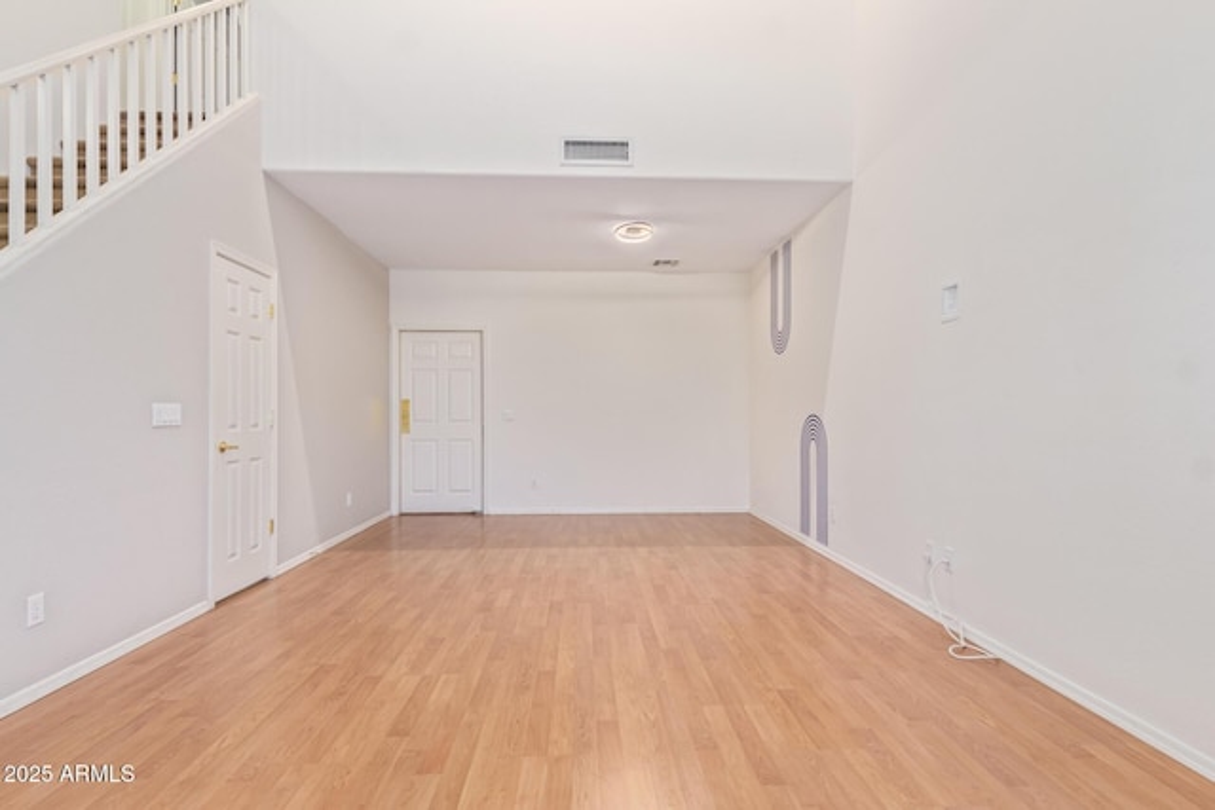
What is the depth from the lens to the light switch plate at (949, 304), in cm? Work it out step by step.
Edges: (950, 283), (949, 321)
Physical size across the line of sight ≈ 19.5 cm
Size in pixels = √((950 − 949)² + (321 − 283)²) = 38 px
Focal length ≈ 610 px
Distance from the camera = focal length × physical size ÷ size in pixels = 610 × 19.5 ÷ 38 = 313.0 cm
